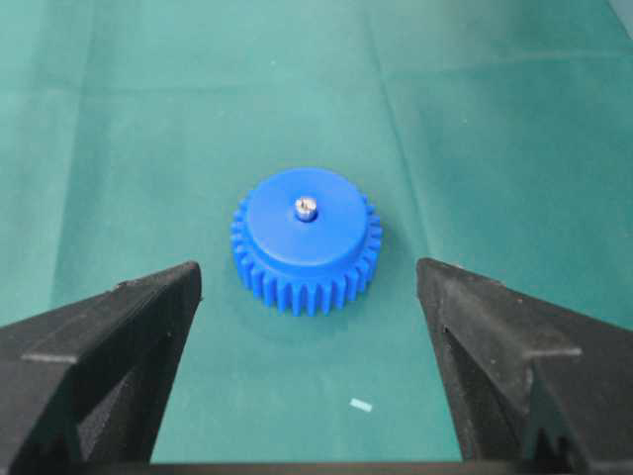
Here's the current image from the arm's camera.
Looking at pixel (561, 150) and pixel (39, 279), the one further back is pixel (561, 150).
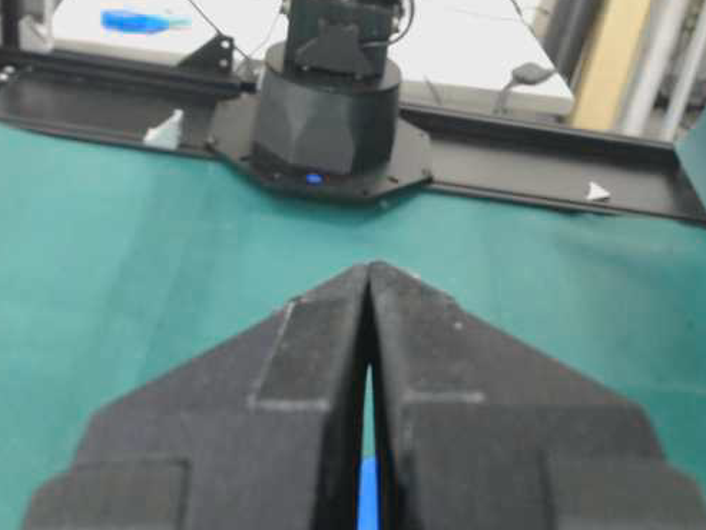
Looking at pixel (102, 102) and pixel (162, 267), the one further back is pixel (102, 102).
